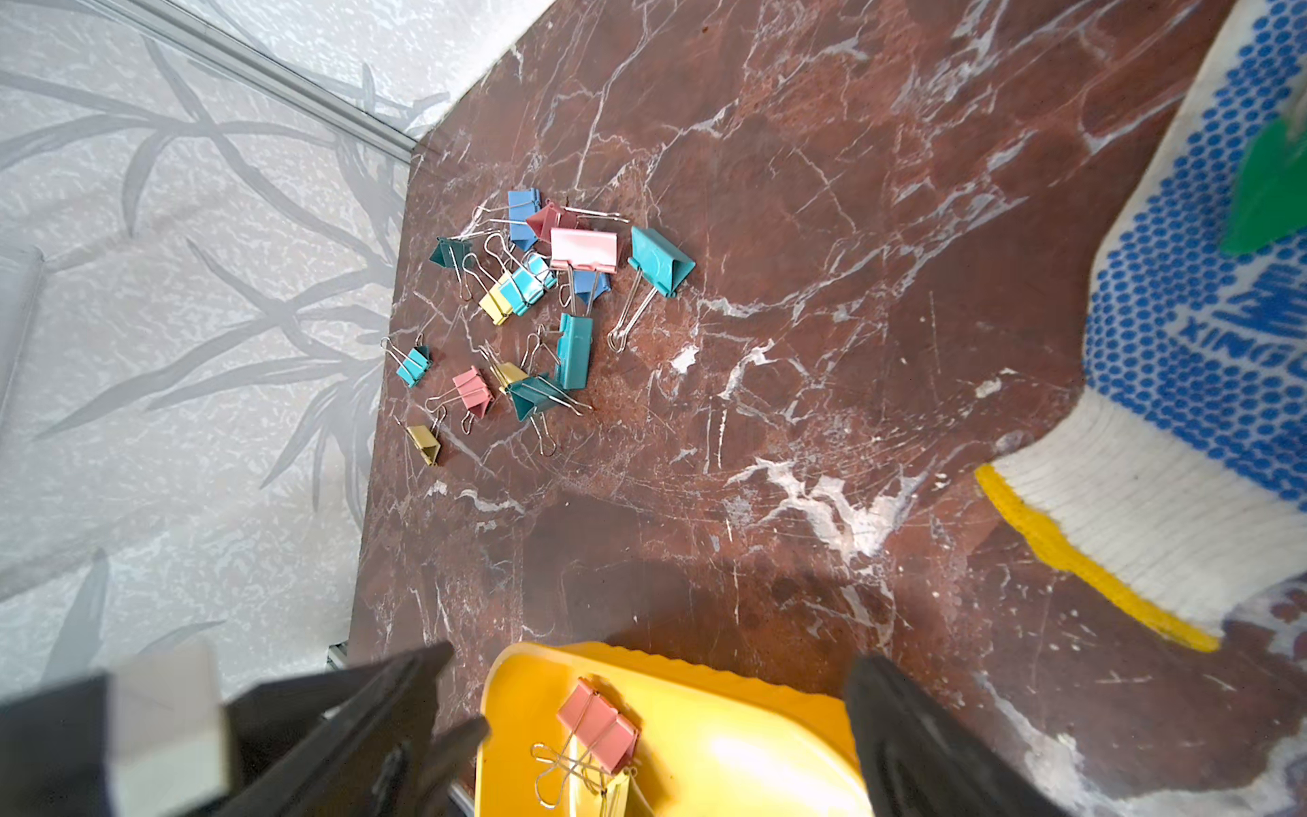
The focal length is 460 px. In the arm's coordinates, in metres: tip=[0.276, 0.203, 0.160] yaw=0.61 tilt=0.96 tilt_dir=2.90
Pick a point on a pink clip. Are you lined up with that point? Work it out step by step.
Pink clip: pixel (583, 248)
Where the gripper would land if it went straight down: (878, 587)
Gap right in the image ≈ -0.173 m
Gap up in the image ≈ 0.206 m
Image right, in the arm's axes = (cos(yaw), sin(yaw)) = (cos(0.61), sin(0.61)) = (0.820, 0.573)
Image up, in the arm's axes = (-sin(yaw), cos(yaw)) = (-0.573, 0.820)
Move = gap right × image right + gap up × image up = -0.173 × (0.820, 0.573) + 0.206 × (-0.573, 0.820) = (-0.260, 0.070) m
Target = tip + move = (0.276, 0.203) + (-0.260, 0.070) = (0.016, 0.273) m
Length of the move = √((-0.260)² + 0.070²) = 0.269 m
Lined up (within 0.02 m)? 0.269 ≥ 0.02, so no
